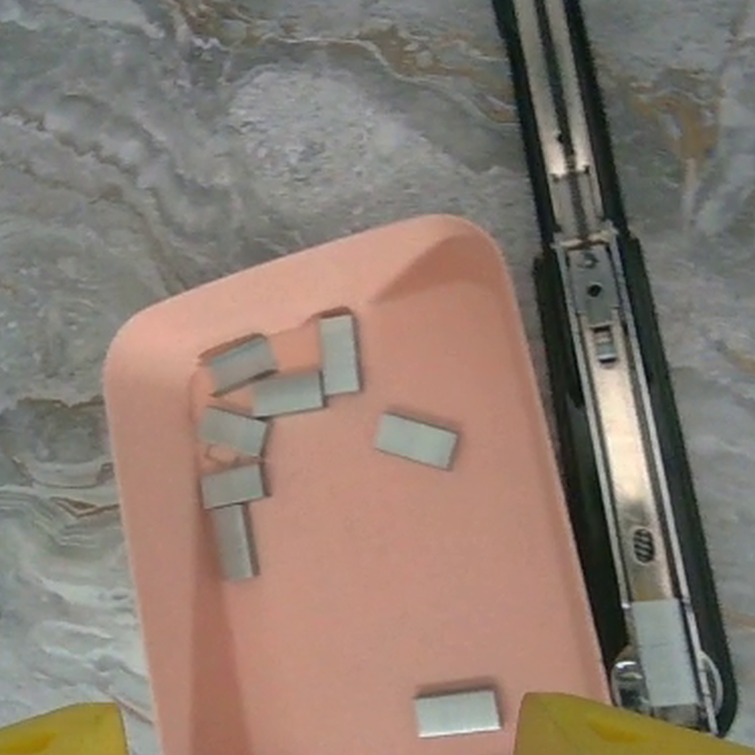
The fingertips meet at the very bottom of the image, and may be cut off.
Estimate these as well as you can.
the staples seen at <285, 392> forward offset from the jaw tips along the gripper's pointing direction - 18.3 cm
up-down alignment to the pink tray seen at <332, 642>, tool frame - down: 10.2 cm
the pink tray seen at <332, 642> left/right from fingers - right: 0.6 cm
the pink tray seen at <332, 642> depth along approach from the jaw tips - 14.1 cm
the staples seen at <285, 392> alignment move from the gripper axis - left: 1.0 cm, down: 2.9 cm
